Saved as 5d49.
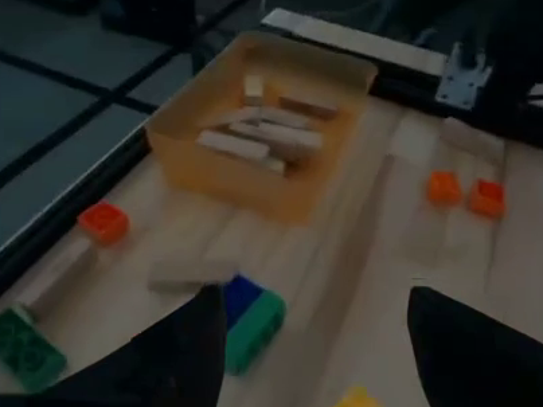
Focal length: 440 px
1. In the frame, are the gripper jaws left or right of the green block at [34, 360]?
right
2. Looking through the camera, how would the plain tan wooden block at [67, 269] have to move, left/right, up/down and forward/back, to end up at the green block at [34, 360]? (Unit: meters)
0.001m to the left, then 0.063m down, then 0.049m back
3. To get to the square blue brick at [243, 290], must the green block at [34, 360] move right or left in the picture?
right
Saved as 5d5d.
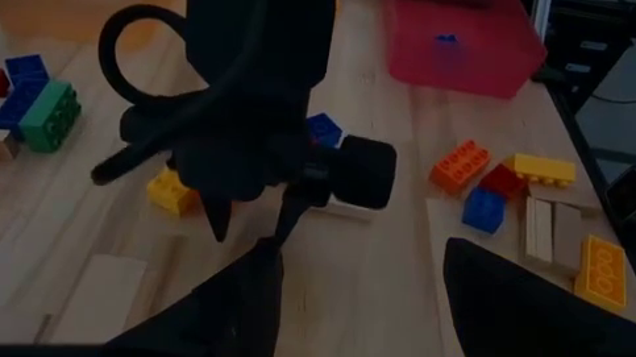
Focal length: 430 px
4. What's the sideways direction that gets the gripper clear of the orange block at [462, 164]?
left
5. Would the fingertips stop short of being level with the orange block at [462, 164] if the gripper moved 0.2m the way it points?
yes
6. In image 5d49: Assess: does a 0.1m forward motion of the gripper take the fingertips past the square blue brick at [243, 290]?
no
